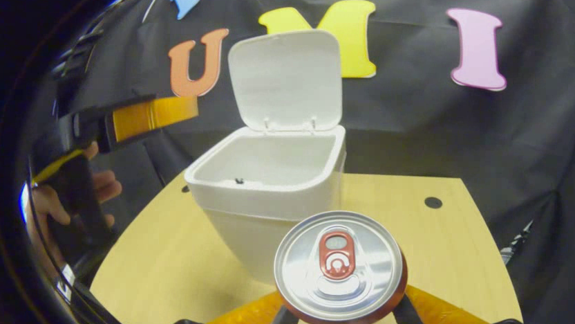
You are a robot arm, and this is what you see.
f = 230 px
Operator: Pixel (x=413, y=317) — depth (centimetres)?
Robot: About 6.7 centimetres.
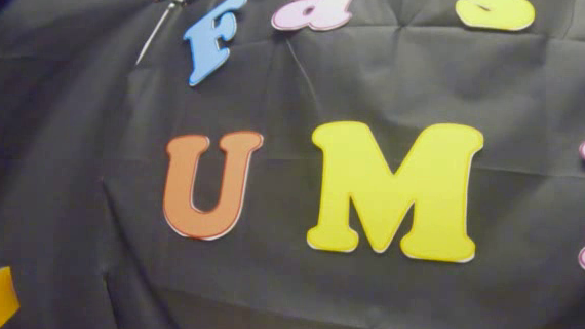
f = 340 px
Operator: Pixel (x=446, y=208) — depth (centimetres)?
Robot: About 55.1 centimetres.
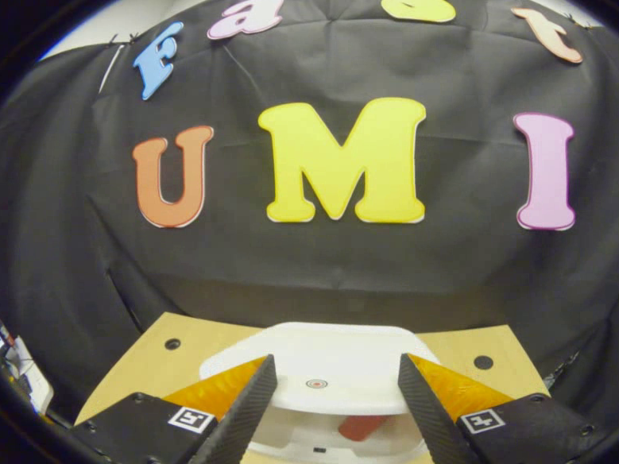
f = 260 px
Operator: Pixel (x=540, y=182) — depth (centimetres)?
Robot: About 35.2 centimetres.
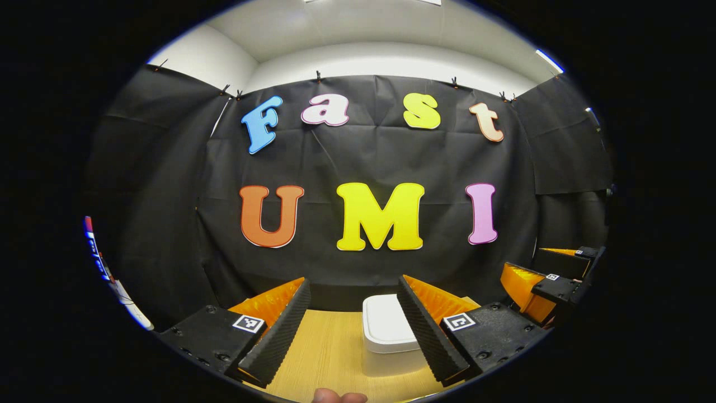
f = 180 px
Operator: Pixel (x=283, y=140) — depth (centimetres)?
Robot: About 61.4 centimetres.
